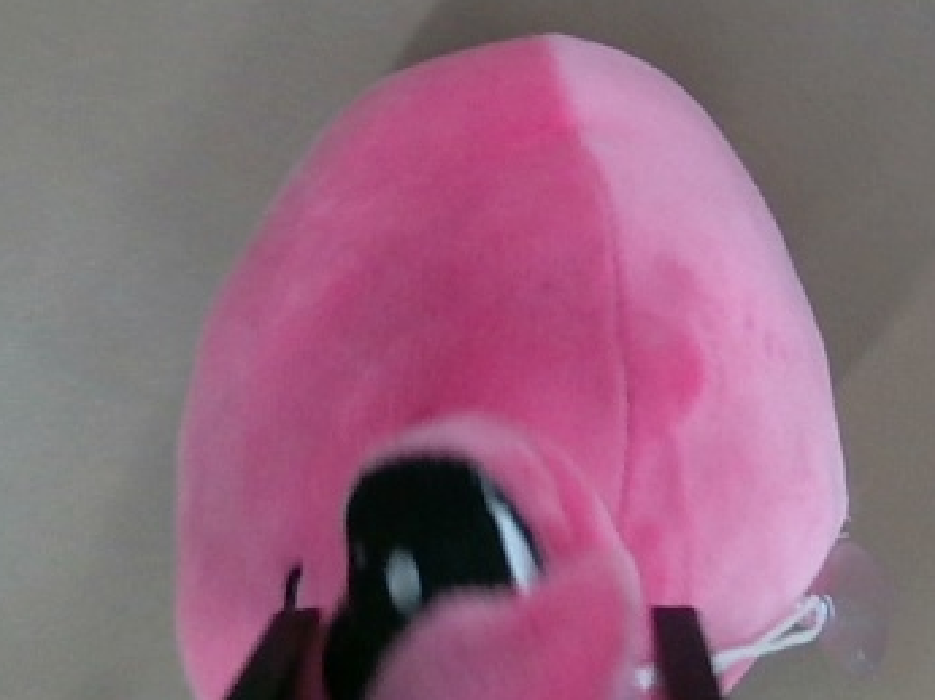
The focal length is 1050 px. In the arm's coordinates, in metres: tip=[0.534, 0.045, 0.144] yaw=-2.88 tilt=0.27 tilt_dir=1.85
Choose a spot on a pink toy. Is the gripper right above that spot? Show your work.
Pink toy: at (549, 301)
Where the gripper would land: (486, 657)
Offset right in the picture ≈ 0.011 m
Offset up in the picture ≈ 0.048 m
Picture right, in the arm's axes = (cos(yaw), sin(yaw)) = (cos(-2.88), sin(-2.88)) = (-0.966, -0.259)
Picture up, in the arm's axes = (-sin(yaw), cos(yaw)) = (0.259, -0.966)
Move = offset right × picture right + offset up × picture up = 0.011 × (-0.966, -0.259) + 0.048 × (0.259, -0.966) = (0.002, -0.049) m
Target = tip + move = (0.534, 0.045) + (0.002, -0.049) = (0.536, -0.004) m
Distance to move = √(0.002² + (-0.049)²) = 0.049 m
Lined up (within 0.02 m)? 0.049 ≥ 0.02, so no
